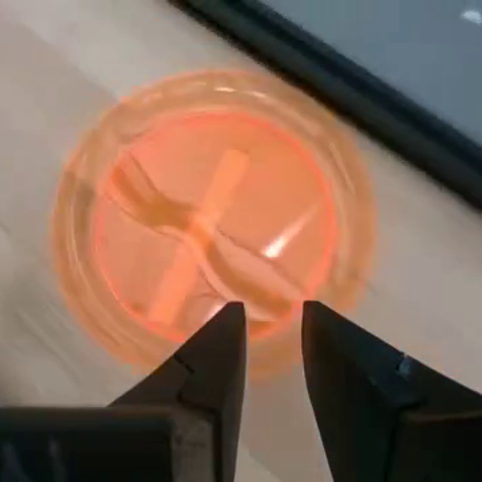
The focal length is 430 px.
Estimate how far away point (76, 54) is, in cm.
24.8
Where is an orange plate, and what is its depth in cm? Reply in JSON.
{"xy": [214, 212], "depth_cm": 22.3}
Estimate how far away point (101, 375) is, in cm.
21.1
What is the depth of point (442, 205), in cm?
21.9
